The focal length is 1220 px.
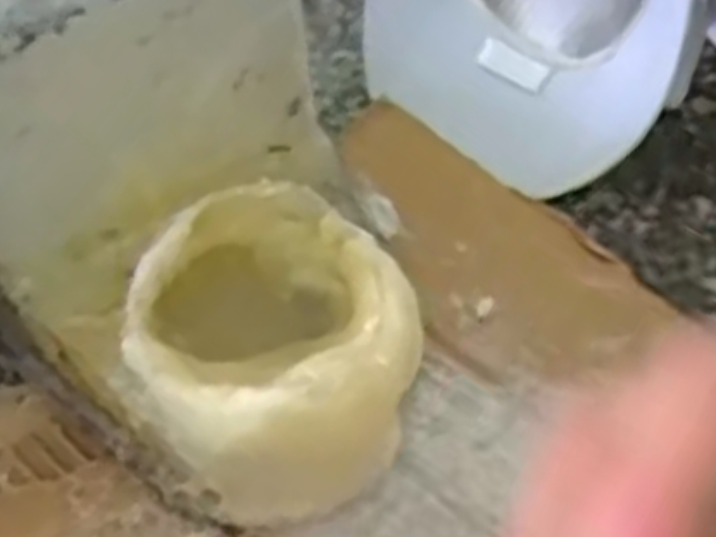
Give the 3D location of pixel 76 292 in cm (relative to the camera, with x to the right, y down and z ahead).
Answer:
(-7.5, 0.6, 34.4)

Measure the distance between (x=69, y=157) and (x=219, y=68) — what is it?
0.045 metres

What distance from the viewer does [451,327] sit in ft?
1.253

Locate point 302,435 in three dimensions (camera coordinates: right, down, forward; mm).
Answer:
(-13, 41, 313)

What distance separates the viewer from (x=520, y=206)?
407 mm

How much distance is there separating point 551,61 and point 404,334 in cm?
15.1

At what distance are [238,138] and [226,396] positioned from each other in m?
0.078

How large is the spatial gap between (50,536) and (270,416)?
0.077 meters

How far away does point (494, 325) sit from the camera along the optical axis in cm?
38.1

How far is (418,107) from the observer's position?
43.3 cm

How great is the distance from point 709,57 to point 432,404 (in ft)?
0.618

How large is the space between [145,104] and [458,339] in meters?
0.121

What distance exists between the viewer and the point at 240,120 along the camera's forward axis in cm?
34.7

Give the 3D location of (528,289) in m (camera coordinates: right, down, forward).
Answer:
(0.054, 0.007, 0.387)

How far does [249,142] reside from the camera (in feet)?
1.164

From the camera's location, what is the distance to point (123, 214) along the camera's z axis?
0.347 m

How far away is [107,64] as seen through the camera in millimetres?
309

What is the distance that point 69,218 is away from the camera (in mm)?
337
